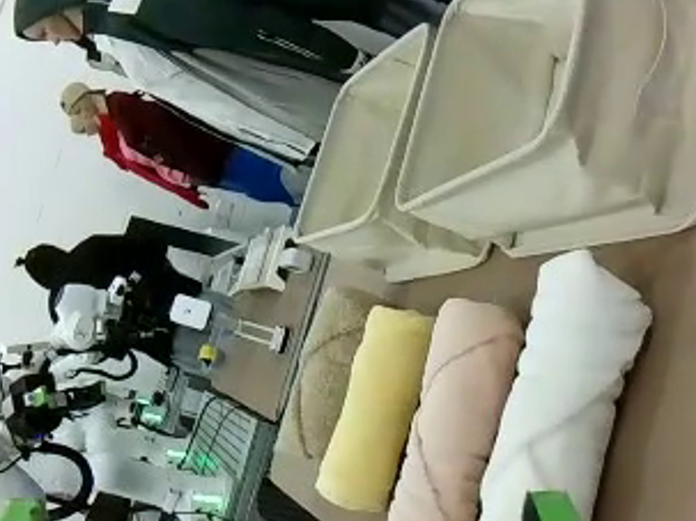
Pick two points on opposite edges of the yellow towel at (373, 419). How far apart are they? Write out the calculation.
Actual span ≈ 20.7 cm
Opposite edges: (346, 508), (407, 313)
Span in pixels = √((407 − 346)² + (508 − 313)²) = 204 px
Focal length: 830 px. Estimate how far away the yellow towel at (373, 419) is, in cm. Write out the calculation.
Depth = focal length × actual span ÷ span in pixels = 830 × 20.7 ÷ 204 = 84.2 cm
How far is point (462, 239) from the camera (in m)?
0.807
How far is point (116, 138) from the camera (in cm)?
442.9
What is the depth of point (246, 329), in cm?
251.5
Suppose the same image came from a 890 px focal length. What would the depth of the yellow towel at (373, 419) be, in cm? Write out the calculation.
Depth = focal length × actual span ÷ span in pixels = 890 × 20.7 ÷ 204 = 90.3 cm
